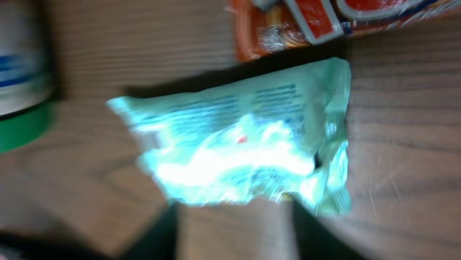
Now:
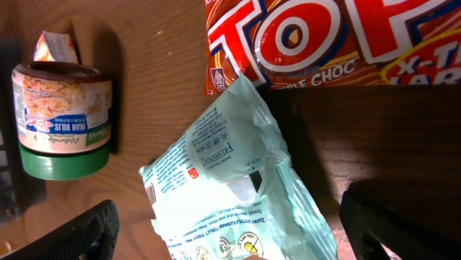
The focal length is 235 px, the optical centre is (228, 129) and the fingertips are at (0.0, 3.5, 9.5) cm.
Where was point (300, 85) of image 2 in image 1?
[386, 28]
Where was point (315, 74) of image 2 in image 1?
[417, 13]
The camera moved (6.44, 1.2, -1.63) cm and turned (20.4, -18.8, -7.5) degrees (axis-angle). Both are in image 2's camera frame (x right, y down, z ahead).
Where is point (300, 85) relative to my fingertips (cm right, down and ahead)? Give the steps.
Same point in image 1: (386, 28)
Lens distortion: small
Corrected for the turn = (386, 28) rotated by (-20.4, 18.8, 7.5) degrees = (524, 132)
Disparity in x = 524 - 300 = 224 px
Pixels from centre = 524 - 228 = 296 px
Depth = (focal length * move right - pixels from centre * move ahead) / disparity = (235 * 6.44 - 296 * (-1.63)) / 224 = (1513.4 - (-482.48)) / 224 = 1995.88 / 224 = 8.9 cm
Right of the camera = (x - centre x) * depth / focal length = (300 - 228) * 8.9 / 235 = 2.7 cm
Down from the camera = (y - centre y) * depth / focal length = (85 - 129) * 8.9 / 235 = -1.7 cm
Offset = (right, down, depth) - fingertips = (2.7, -1.7, 8.9) - (0.0, 3.5, 9.5) = (2.7, -5.2, -0.6) cm
Between the fingers? no
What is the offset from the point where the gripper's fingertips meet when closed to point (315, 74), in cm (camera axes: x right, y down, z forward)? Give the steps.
Same point in image 1: (417, 13)
Lens distortion: small
Corrected for the turn = (417, 13) rotated by (-20.4, 18.8, 7.5) degrees = (574, 116)
Disparity in x = 574 - 315 = 259 px
Pixels from centre = 574 - 228 = 346 px
Depth = (focal length * move right - pixels from centre * move ahead) / disparity = (235 * 6.44 - 346 * (-1.63)) / 259 = (1513.4 - (-563.98)) / 259 = 2077.38 / 259 = 8.0 cm
Right of the camera = (x - centre x) * depth / focal length = (315 - 228) * 8.0 / 235 = 3.0 cm
Down from the camera = (y - centre y) * depth / focal length = (74 - 129) * 8.0 / 235 = -1.9 cm
Offset = (right, down, depth) - fingertips = (3.0, -1.9, 8.0) - (0.0, 3.5, 9.5) = (3.0, -5.4, -1.5) cm
Between the fingers? no
